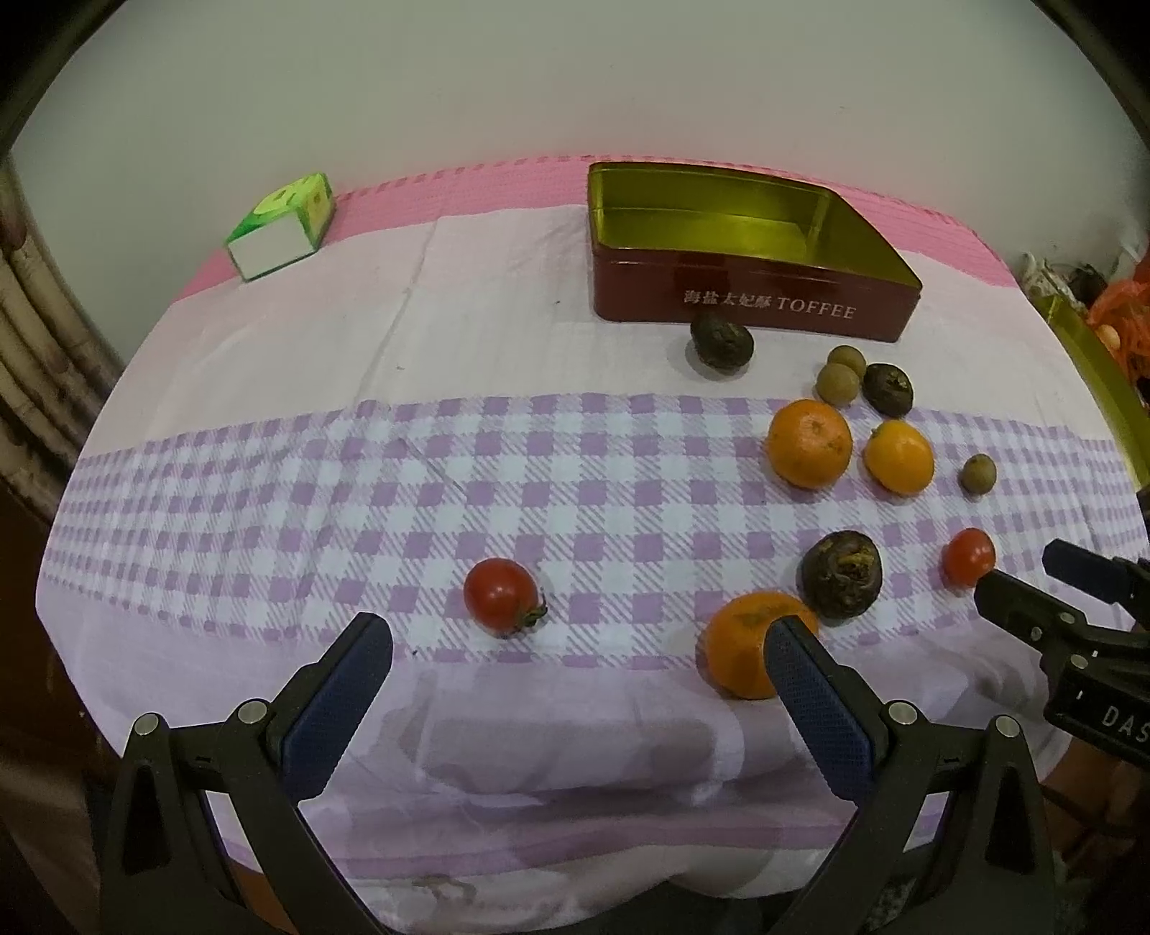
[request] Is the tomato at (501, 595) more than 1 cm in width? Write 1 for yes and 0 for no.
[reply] 1
